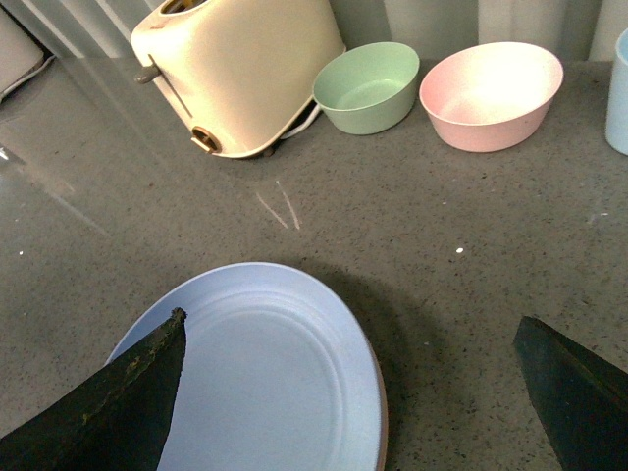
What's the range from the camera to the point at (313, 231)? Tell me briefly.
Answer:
Roughly 37.5 centimeters.
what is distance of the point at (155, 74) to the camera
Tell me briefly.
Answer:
About 38.7 centimeters from the camera.
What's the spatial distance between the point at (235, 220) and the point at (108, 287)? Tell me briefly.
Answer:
Roughly 15.7 centimeters in a straight line.
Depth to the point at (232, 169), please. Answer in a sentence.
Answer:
It's about 48.0 centimeters away.
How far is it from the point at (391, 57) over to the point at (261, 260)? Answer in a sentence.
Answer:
I'd say 28.4 centimeters.
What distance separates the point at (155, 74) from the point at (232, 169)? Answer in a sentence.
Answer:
My estimate is 13.4 centimeters.
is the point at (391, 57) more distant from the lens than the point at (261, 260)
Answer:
Yes
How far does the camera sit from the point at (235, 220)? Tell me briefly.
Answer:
Roughly 42.3 centimeters from the viewpoint.
